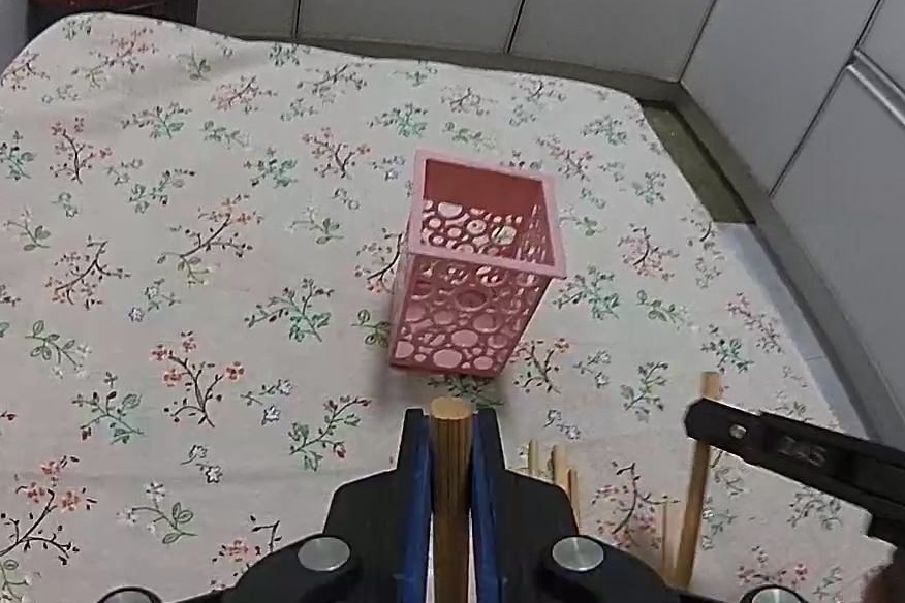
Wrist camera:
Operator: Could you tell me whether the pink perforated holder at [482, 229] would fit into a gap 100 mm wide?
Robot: Yep.
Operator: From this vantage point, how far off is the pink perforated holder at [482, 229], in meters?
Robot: 0.363 m.
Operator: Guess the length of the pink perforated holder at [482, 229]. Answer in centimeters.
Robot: 11.7 cm.
